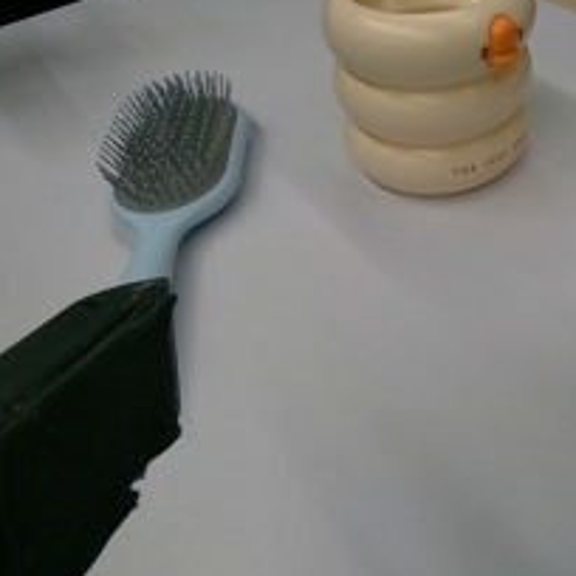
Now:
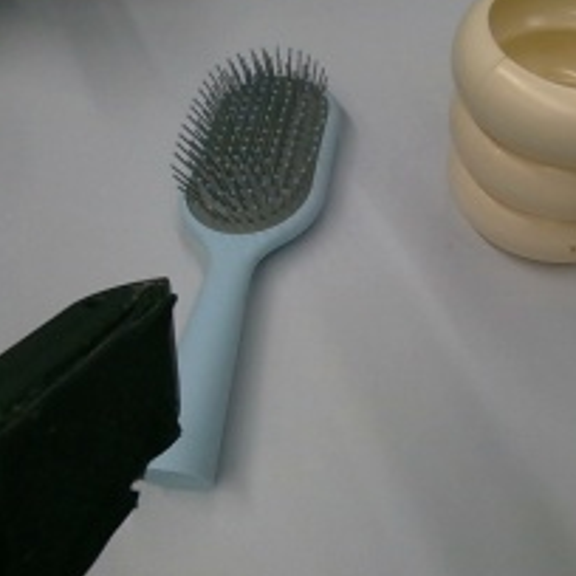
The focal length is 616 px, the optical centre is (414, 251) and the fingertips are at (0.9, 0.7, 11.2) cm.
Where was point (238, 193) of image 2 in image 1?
[161, 180]
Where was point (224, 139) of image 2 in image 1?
[145, 141]
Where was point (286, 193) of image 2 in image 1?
[203, 175]
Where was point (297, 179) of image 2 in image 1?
[212, 163]
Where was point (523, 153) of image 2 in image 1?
[389, 84]
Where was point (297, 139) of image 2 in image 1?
[209, 134]
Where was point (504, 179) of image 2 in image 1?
[381, 116]
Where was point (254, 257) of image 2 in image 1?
[178, 229]
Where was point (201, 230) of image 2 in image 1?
[129, 215]
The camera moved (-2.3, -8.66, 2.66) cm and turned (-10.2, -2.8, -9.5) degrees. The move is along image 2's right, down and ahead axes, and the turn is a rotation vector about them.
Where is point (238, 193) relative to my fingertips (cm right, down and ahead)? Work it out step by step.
In image 1: (161, 180)
Lens distortion: small
Corrected for the turn = (161, 180) rotated by (10.2, 2.8, 9.5) degrees = (210, 28)
Parallax in y = 28 - 193 = -165 px
Pixels from centre = 28 - 251 = -223 px
Depth = (focal length · move down - pixels from centre · move ahead) / parallax = (616 · (-8.66) - (-223) · 2.66) / (-165) = (-5334.56 - (-593.18)) / (-165) = -4741.38 / (-165) = 28.7 cm
Right of the camera = (x - centre x) · depth / focal length = (238 - 414) · 28.7 / 616 = -8.2 cm
Down from the camera = (y - centre y) · depth / focal length = (193 - 251) · 28.7 / 616 = -2.7 cm
Offset = (right, down, depth) - fingertips = (-8.2, -2.7, 28.7) - (0.9, 0.7, 11.2) = (-9.1, -3.4, 17.5) cm
Between the fingers? no
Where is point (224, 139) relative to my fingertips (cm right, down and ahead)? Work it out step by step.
In image 1: (145, 141)
Lens distortion: small
Corrected for the turn = (145, 141) rotated by (10.2, 2.8, 9.5) degrees = (198, -16)
Parallax in y = -16 - 139 = -155 px
Pixels from centre = -16 - 251 = -267 px
Depth = (focal length · move down - pixels from centre · move ahead) / parallax = (616 · (-8.66) - (-267) · 2.66) / (-155) = (-5334.56 - (-710.22)) / (-155) = -4624.34 / (-155) = 29.8 cm
Right of the camera = (x - centre x) · depth / focal length = (224 - 414) · 29.8 / 616 = -9.2 cm
Down from the camera = (y - centre y) · depth / focal length = (139 - 251) · 29.8 / 616 = -5.4 cm
Offset = (right, down, depth) - fingertips = (-9.2, -5.4, 29.8) - (0.9, 0.7, 11.2) = (-10.1, -6.1, 18.6) cm
Between the fingers? no
